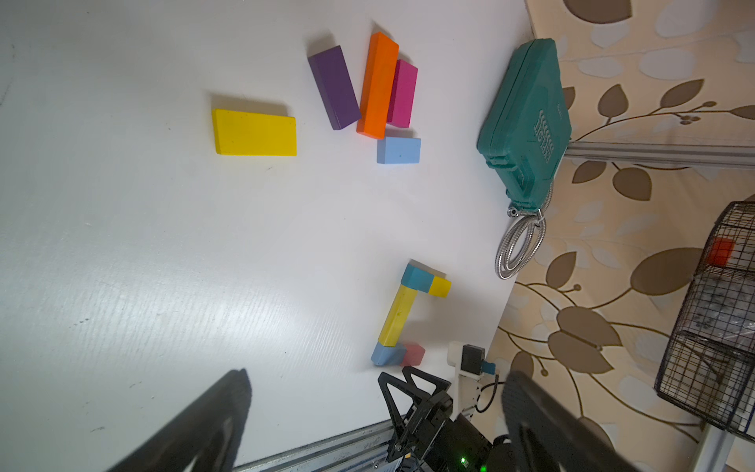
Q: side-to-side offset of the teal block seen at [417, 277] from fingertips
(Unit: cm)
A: 6.1 cm right
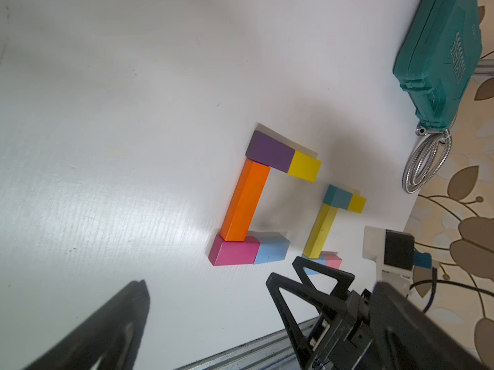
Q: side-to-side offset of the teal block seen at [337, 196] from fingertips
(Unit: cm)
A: 12.6 cm right
